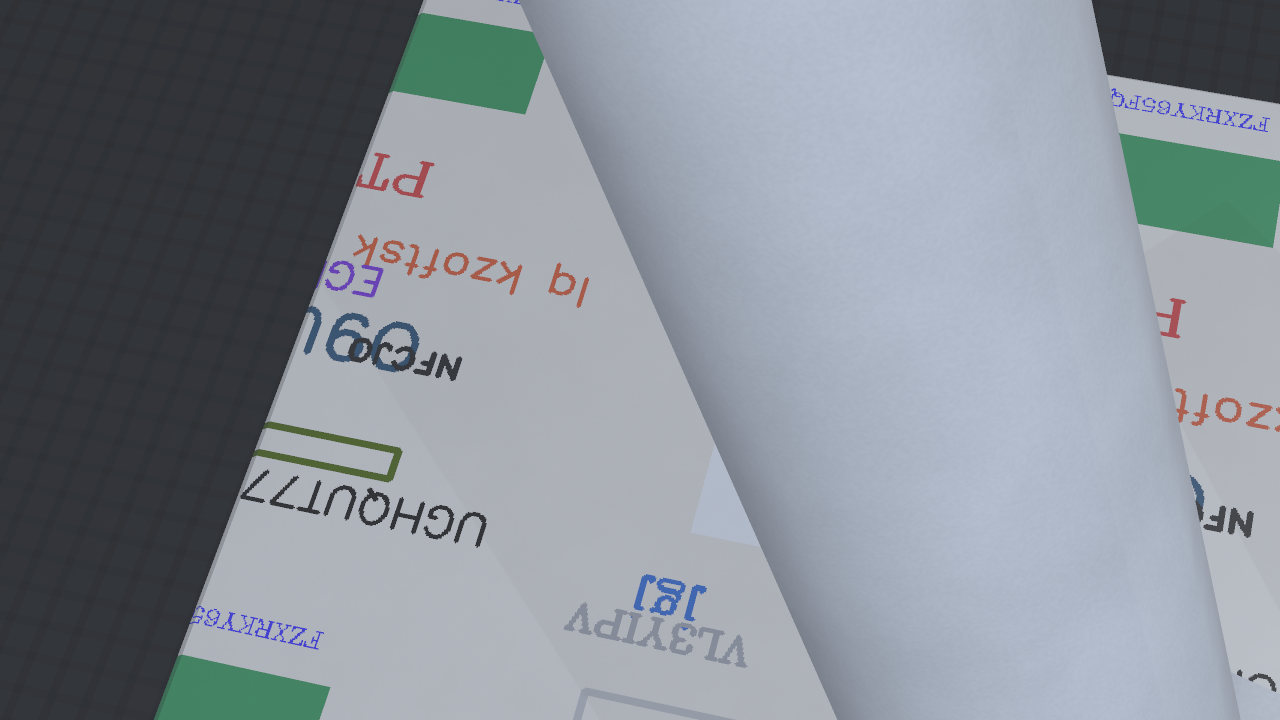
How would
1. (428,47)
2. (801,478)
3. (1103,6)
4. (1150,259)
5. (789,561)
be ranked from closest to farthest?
(801,478)
(789,561)
(1150,259)
(428,47)
(1103,6)

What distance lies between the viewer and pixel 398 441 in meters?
0.869

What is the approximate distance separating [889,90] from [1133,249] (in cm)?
8.1

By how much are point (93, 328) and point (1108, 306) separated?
1613 millimetres

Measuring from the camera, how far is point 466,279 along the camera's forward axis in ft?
2.958

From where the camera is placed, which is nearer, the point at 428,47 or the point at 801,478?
the point at 801,478

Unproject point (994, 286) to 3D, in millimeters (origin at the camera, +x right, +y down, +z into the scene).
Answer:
(47, -10, 343)

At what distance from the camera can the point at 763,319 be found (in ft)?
1.133

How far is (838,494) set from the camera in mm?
376

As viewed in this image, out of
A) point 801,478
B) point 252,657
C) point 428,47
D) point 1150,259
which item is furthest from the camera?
point 428,47

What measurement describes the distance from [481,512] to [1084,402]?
1.639 ft

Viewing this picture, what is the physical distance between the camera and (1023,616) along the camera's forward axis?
0.398m

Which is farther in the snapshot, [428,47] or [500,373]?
[428,47]

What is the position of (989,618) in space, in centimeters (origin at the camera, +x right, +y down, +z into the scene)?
(5.4, 4.0, 39.8)

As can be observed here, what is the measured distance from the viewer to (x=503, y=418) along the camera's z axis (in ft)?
2.860

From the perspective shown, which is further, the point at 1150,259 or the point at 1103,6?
the point at 1103,6

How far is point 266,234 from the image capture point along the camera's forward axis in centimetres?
194.5

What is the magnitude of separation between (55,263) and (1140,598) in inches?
63.74

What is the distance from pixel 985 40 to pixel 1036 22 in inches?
0.46

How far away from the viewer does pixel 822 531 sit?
386 mm

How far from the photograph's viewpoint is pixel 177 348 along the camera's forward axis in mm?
1896

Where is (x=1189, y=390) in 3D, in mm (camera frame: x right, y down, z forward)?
(184, 10, 865)

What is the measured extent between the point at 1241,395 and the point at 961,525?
0.509 metres
